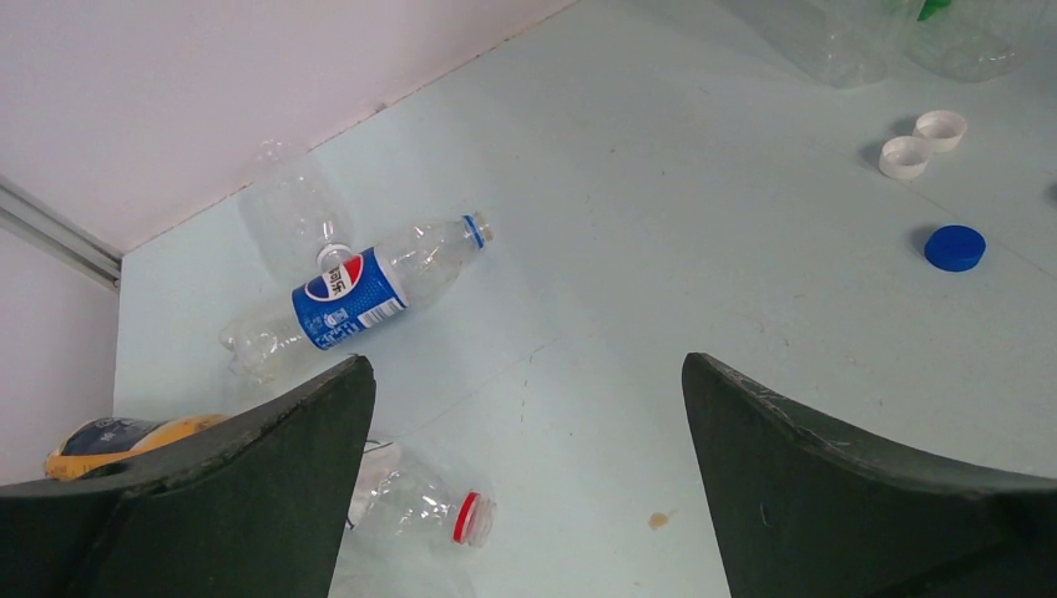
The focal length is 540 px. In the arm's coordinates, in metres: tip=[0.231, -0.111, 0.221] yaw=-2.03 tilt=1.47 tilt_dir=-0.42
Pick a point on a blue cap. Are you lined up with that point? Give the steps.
Blue cap: at (956, 246)
Spot straight below the gripper: (630, 518)
Offset right in the picture ≈ 0.229 m
Offset up in the picture ≈ 0.151 m
Picture right, in the arm's axes = (cos(yaw), sin(yaw)) = (cos(-2.03), sin(-2.03)) = (-0.443, -0.896)
Picture up, in the arm's axes = (-sin(yaw), cos(yaw)) = (0.896, -0.443)
Move = offset right * picture right + offset up * picture up = 0.229 * (-0.443, -0.896) + 0.151 * (0.896, -0.443) = (0.034, -0.272) m
Goal = tip + move = (0.231, -0.111) + (0.034, -0.272) = (0.265, -0.383) m
Length of the move = sqrt(0.034^2 + (-0.272)^2) = 0.274 m
Lined up (within 0.02 m)? 0.274 >= 0.02, so no
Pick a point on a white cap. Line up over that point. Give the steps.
White cap: at (941, 127)
Spot straight below the gripper: (630, 518)
Offset right in the picture ≈ 0.260 m
Offset up in the picture ≈ 0.259 m
Picture right, in the arm's axes = (cos(yaw), sin(yaw)) = (cos(-2.03), sin(-2.03)) = (-0.443, -0.896)
Picture up, in the arm's axes = (-sin(yaw), cos(yaw)) = (0.896, -0.443)
Move = offset right * picture right + offset up * picture up = 0.260 * (-0.443, -0.896) + 0.259 * (0.896, -0.443) = (0.117, -0.348) m
Goal = tip + move = (0.231, -0.111) + (0.117, -0.348) = (0.348, -0.459) m
Length of the move = sqrt(0.117^2 + (-0.348)^2) = 0.367 m
Lined up already (within 0.02 m)? 0.367 >= 0.02, so no
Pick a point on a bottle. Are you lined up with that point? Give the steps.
Bottle: at (401, 273)
Spot straight below the gripper: (630, 518)
Offset right in the picture ≈ -0.156 m
Offset up in the picture ≈ 0.185 m
Picture right, in the arm's axes = (cos(yaw), sin(yaw)) = (cos(-2.03), sin(-2.03)) = (-0.443, -0.896)
Picture up, in the arm's axes = (-sin(yaw), cos(yaw)) = (0.896, -0.443)
Move = offset right * picture right + offset up * picture up = -0.156 * (-0.443, -0.896) + 0.185 * (0.896, -0.443) = (0.235, 0.058) m
Goal = tip + move = (0.231, -0.111) + (0.235, 0.058) = (0.466, -0.053) m
Length of the move = sqrt(0.235^2 + 0.058^2) = 0.242 m
Lined up (within 0.02 m)? 0.242 >= 0.02, so no
